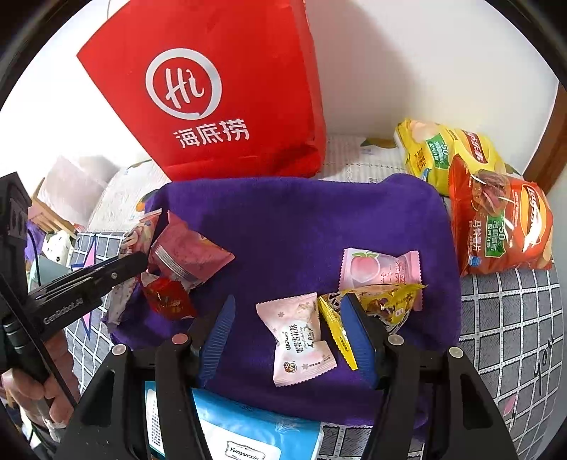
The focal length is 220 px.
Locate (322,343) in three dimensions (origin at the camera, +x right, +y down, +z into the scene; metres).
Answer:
(0.027, 0.081, 0.158)

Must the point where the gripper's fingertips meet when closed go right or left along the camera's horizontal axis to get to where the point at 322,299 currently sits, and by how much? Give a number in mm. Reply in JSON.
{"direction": "right", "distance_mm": 28}

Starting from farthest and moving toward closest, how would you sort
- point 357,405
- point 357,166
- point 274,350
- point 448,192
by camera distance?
point 357,166
point 448,192
point 274,350
point 357,405

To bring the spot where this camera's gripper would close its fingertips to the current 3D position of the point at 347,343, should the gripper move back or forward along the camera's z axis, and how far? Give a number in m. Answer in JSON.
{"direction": "forward", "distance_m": 0.027}

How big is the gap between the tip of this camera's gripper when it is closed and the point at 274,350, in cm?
7.5

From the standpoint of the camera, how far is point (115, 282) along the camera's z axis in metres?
0.125

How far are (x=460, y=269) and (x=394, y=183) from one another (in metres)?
0.108

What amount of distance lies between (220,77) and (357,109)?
0.207m

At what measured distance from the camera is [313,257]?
0.677 feet

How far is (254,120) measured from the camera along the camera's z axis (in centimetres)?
18.1

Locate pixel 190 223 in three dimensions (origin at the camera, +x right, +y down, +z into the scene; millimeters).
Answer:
(-123, -22, 254)

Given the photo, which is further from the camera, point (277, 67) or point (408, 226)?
point (408, 226)

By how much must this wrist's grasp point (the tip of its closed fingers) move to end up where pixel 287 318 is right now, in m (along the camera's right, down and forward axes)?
(-0.001, 0.027, 0.041)

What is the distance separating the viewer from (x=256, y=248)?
223 millimetres

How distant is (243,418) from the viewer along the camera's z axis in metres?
0.104

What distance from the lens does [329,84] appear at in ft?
0.772

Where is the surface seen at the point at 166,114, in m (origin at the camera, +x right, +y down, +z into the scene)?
(-0.128, -0.134, 0.175)

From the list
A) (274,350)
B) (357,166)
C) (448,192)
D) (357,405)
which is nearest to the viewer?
(357,405)

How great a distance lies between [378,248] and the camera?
0.633ft

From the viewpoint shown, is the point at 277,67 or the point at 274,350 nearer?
the point at 277,67

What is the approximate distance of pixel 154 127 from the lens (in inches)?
7.60

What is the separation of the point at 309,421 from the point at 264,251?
162mm

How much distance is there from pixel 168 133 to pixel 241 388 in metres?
0.271

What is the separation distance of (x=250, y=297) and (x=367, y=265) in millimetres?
111

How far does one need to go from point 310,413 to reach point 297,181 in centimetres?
20.8

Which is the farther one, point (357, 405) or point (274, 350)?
point (274, 350)

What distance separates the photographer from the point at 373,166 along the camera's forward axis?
0.843 ft
